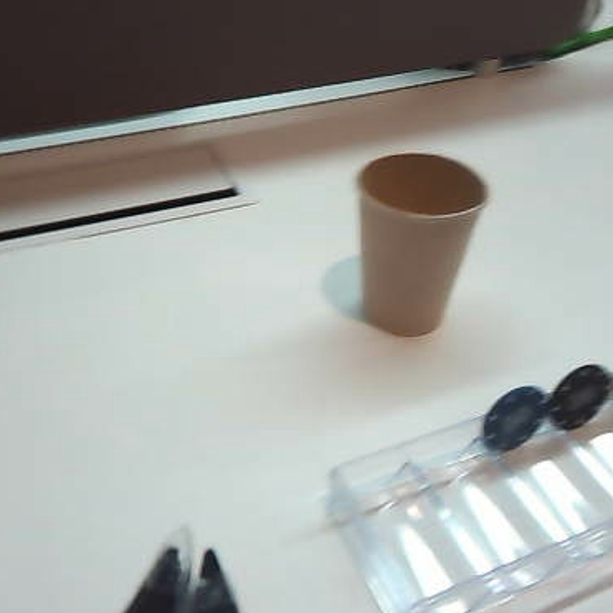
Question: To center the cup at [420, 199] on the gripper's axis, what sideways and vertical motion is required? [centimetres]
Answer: Move the gripper 10.5 centimetres to the right and 10.2 centimetres down.

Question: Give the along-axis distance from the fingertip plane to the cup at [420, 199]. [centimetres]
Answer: Around 36.6 centimetres forward.

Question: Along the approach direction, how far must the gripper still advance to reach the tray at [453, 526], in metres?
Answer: Still 0.186 metres.

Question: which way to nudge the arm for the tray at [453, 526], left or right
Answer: I'm going with right.

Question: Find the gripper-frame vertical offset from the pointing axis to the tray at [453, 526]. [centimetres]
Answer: Shift 18.9 centimetres down.

